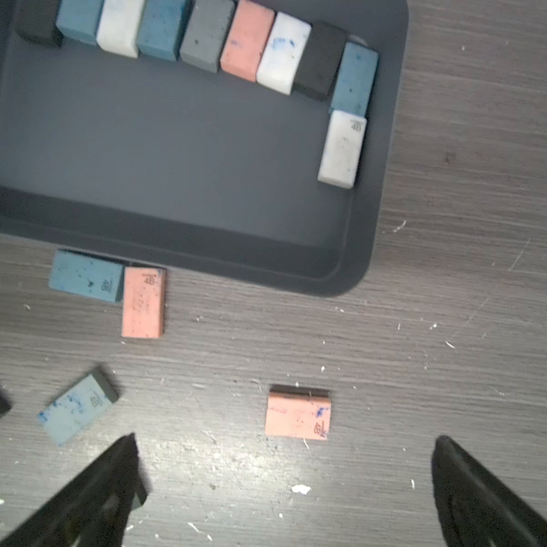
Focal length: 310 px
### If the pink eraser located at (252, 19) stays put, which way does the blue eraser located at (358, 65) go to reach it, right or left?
Left

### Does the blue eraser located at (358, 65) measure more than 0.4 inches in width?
Yes

